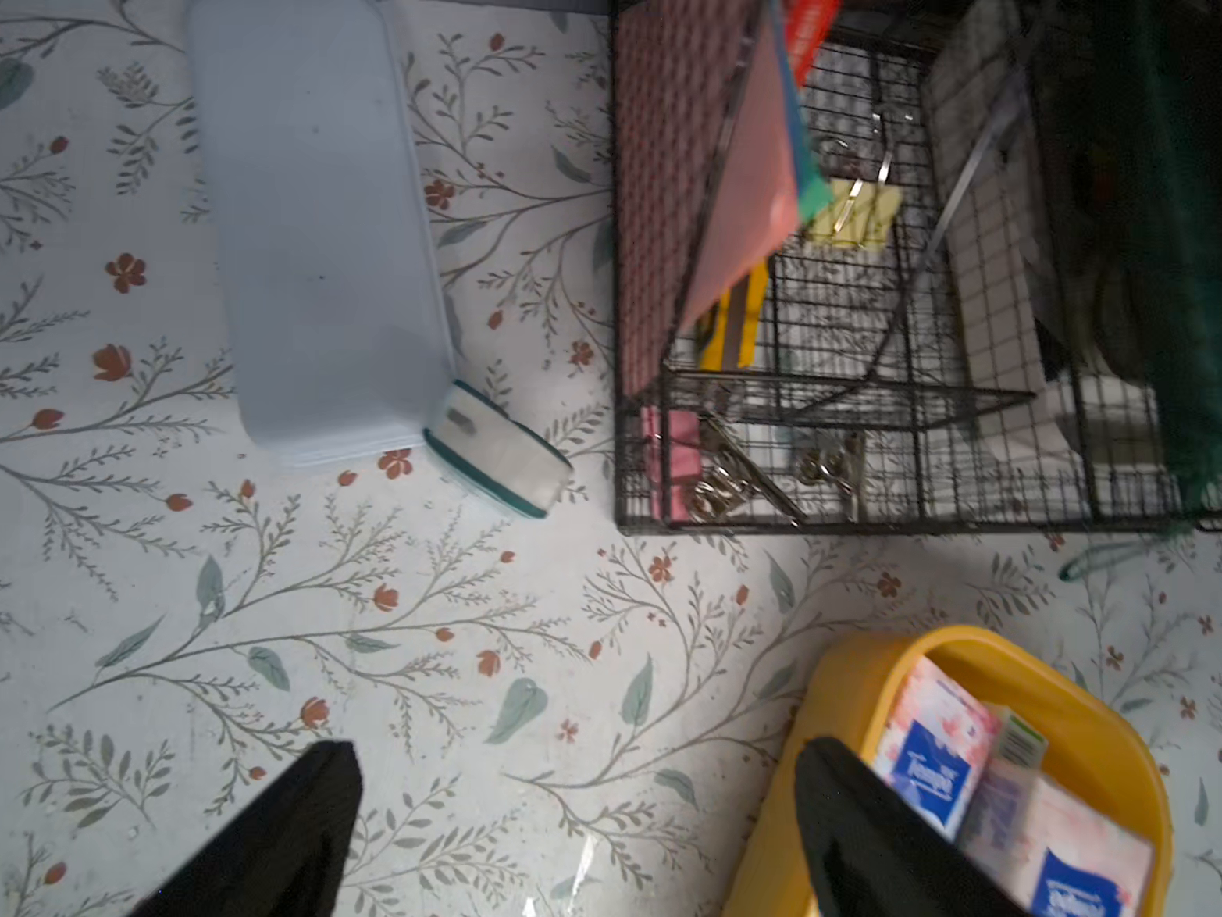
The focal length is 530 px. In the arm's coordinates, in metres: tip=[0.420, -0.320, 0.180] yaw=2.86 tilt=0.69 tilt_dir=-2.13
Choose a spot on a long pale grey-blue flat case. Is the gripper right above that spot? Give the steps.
Long pale grey-blue flat case: at (321, 228)
Going straight down, the gripper lands at: (493, 647)
Offset right in the picture: about -0.081 m
Offset up in the picture: about 0.172 m
Picture right, in the arm's axes = (cos(yaw), sin(yaw)) = (cos(2.86), sin(2.86)) = (-0.961, 0.278)
Picture up, in the arm's axes = (-sin(yaw), cos(yaw)) = (-0.278, -0.961)
Move = offset right * picture right + offset up * picture up = -0.081 * (-0.961, 0.278) + 0.172 * (-0.278, -0.961) = (0.030, -0.188) m
New position = tip + move = (0.420, -0.320) + (0.030, -0.188) = (0.450, -0.508) m
Distance to move = sqrt(0.030^2 + (-0.188)^2) = 0.190 m
Lined up (within 0.02 m)? 0.190 >= 0.02, so no
